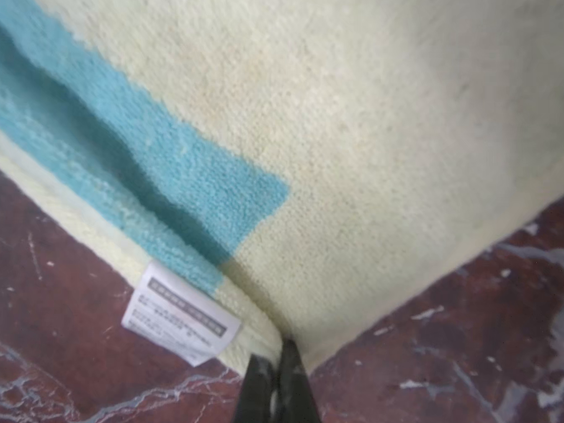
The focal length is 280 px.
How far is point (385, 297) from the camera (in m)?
0.094
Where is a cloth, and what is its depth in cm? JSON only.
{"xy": [291, 117], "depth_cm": 7.5}
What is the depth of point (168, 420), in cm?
11.8
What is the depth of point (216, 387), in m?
0.110
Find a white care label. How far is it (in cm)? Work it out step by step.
Pixel: (171, 314)
Edges: (134, 290), (228, 343)
Span in the image = √((228 - 134)² + (343 - 290)²) = 108 px
Physical span ≈ 3.5 cm
Depth = focal length · physical span / span in the image = 280 · 3.5 / 108 = 9.1 cm
